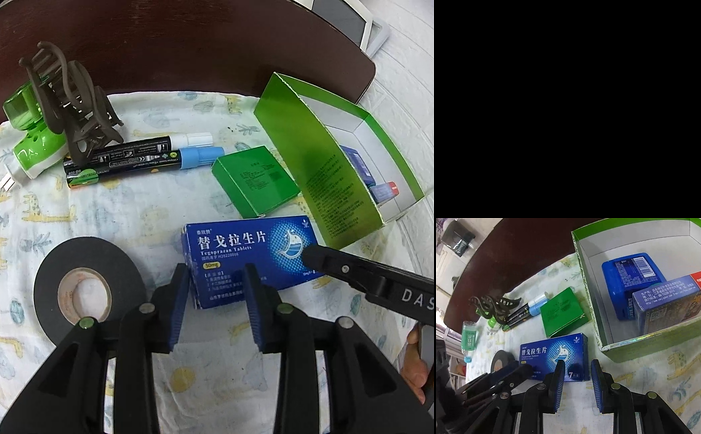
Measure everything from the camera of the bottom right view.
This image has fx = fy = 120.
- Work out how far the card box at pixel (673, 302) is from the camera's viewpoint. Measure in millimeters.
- 64 millimeters.
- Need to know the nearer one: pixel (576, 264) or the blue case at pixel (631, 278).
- The blue case at pixel (631, 278).
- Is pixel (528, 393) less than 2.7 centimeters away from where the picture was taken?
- No.
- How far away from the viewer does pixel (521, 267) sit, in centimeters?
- 23.2 centimeters.
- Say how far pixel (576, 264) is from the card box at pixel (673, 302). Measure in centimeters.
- 20.1 centimeters.
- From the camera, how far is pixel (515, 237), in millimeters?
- 171 millimeters.
